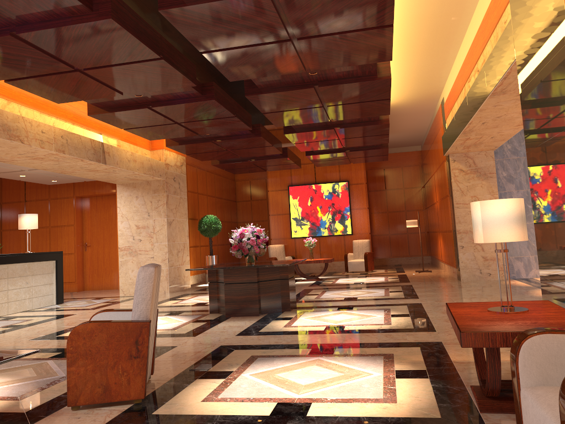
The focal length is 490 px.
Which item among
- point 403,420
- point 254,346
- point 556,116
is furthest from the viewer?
point 254,346

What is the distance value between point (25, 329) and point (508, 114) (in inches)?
310

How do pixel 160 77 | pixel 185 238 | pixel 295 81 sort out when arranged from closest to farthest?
pixel 160 77, pixel 295 81, pixel 185 238

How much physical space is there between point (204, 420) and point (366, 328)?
122 inches

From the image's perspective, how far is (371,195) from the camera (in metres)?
17.7

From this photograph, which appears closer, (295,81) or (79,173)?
(295,81)

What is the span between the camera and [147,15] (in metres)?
6.50

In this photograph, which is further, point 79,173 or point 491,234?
point 79,173

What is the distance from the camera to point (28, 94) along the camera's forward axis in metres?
7.94

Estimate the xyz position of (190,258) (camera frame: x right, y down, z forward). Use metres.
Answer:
(-2.62, 1.87, 13.92)

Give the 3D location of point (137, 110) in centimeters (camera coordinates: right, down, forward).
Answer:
(-232, -130, 779)

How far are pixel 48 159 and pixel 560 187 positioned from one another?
25.6 feet

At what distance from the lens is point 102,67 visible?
5.90 meters

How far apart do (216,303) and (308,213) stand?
834 cm

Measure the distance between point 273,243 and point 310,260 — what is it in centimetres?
353

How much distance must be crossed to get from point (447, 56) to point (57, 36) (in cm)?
651

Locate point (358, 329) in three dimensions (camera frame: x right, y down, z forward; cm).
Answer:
(90, 161, 574)

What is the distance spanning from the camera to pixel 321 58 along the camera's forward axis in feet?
19.7

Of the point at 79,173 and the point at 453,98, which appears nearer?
the point at 453,98

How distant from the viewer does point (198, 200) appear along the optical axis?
14.9 metres

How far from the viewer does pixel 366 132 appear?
10503mm

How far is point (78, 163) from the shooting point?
29.7 ft

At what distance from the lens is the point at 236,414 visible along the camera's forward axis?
3.12m
